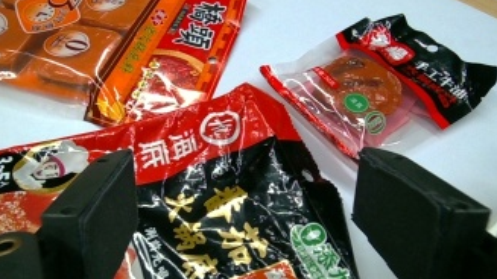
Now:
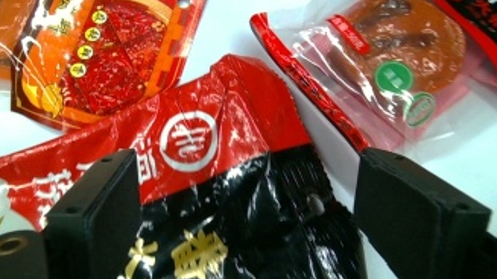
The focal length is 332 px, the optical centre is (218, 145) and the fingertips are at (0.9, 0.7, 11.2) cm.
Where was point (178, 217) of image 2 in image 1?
[210, 178]
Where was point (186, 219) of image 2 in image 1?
[216, 179]
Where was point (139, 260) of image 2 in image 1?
[179, 208]
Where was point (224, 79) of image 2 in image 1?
[244, 94]
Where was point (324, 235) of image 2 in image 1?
[315, 194]
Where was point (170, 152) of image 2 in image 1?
[208, 134]
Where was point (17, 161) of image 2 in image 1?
[97, 137]
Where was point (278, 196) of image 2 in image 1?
[282, 164]
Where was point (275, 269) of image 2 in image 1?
[281, 207]
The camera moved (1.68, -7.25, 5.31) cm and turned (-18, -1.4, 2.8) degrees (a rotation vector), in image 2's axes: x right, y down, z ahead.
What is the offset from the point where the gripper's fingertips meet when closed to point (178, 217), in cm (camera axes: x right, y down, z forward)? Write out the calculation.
Match in image 1: (210, 178)
Lens distortion: small
With the camera's turn undone = (210, 178) rotated by (18, 1.4, -2.8) degrees = (217, 73)
Parallax in y = 73 − 217 = -144 px
Pixels from centre = 73 − 145 = -72 px
Depth = (focal length × move down − pixels from centre × move ahead) / parallax = (332 × (-7.25) − (-72) × 5.31) / (-144) = (-2407 − (-382.32)) / (-144) = -2024.68 / (-144) = 14.1 cm
Right of the camera = (x − centre x) × depth / focal length = (178 − 218) × 14.1 / 332 = -1.7 cm
Down from the camera = (y − centre y) × depth / focal length = (217 − 145) × 14.1 / 332 = 3.1 cm
From the fingertips = (right, down, depth) − fingertips = (-1.7, 3.1, 14.1) − (0.9, 0.7, 11.2) = (-2.6, 2.4, 2.9) cm
Would closing now pinch that exact spot? no
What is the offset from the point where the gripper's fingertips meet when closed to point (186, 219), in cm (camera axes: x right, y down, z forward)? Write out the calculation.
Match in image 1: (216, 179)
Lens distortion: small
With the camera's turn undone = (216, 179) rotated by (18, 1.4, -2.8) degrees = (223, 73)
Parallax in y = 73 − 219 = -146 px
Pixels from centre = 73 − 145 = -72 px
Depth = (focal length × move down − pixels from centre × move ahead) / parallax = (332 × (-7.25) − (-72) × 5.31) / (-146) = (-2407 − (-382.32)) / (-146) = -2024.68 / (-146) = 13.9 cm
Right of the camera = (x − centre x) × depth / focal length = (186 − 218) × 13.9 / 332 = -1.3 cm
Down from the camera = (y − centre y) × depth / focal length = (219 − 145) × 13.9 / 332 = 3.1 cm
From the fingertips = (right, down, depth) − fingertips = (-1.3, 3.1, 13.9) − (0.9, 0.7, 11.2) = (-2.2, 2.4, 2.7) cm
Would closing now pinch that exact spot? no
